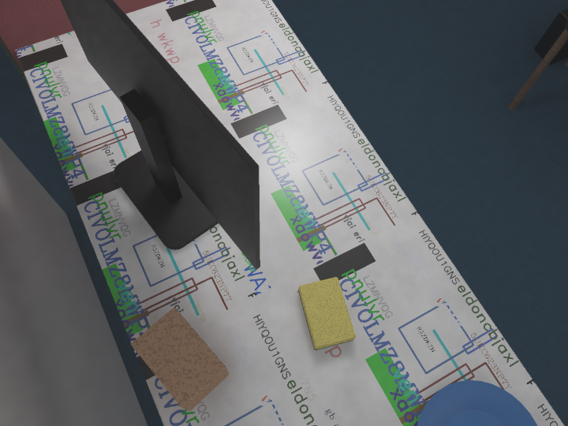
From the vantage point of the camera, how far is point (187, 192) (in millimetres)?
965

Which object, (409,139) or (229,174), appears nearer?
(229,174)

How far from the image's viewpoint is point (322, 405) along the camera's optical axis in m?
0.825

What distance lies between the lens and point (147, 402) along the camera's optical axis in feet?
5.008

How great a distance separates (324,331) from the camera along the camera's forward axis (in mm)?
851

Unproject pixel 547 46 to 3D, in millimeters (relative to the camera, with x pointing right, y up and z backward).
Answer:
(1123, 707, -2102)

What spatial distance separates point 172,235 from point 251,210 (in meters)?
0.375

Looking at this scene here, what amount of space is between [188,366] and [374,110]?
1.501 m

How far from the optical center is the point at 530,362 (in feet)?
5.309

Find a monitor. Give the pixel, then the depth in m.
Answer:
(165,129), 0.730 m

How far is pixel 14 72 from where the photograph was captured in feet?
6.594

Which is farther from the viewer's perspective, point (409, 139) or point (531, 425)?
point (409, 139)

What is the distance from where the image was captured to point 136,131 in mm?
783

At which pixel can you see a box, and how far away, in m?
(181, 359), 0.752 m

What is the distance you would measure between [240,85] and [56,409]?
0.709 metres

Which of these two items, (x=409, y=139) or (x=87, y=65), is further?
(x=409, y=139)

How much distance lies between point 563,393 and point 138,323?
1.396 m

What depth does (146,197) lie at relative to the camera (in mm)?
957

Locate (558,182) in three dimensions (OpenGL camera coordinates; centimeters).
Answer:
(105.2, 11.7, -190.2)

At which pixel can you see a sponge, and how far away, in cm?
[326,313], 86.4 cm
